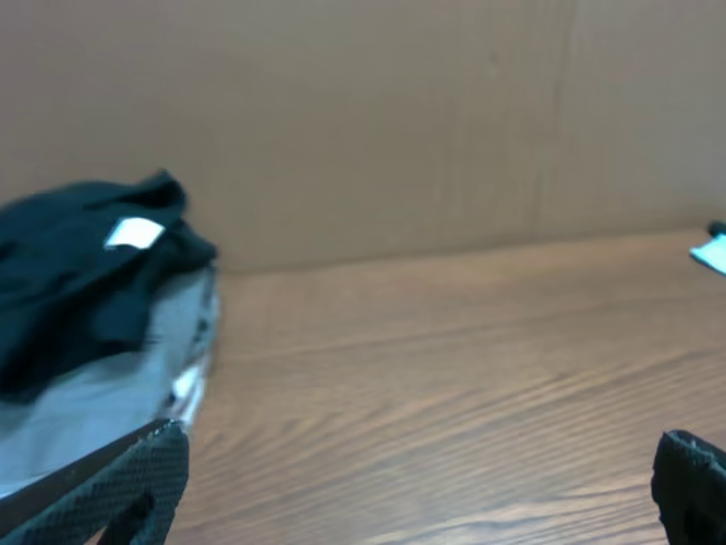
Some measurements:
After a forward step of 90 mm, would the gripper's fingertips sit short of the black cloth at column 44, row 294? yep
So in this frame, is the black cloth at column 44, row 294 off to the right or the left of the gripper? left
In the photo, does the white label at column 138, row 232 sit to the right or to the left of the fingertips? left
